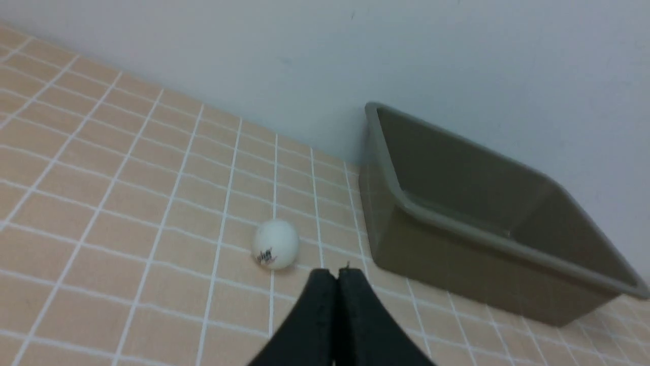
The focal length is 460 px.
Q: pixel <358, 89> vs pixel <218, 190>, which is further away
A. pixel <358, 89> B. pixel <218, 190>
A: A
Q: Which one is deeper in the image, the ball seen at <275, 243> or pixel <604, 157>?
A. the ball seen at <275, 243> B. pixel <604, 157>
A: B
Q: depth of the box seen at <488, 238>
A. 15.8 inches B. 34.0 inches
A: A
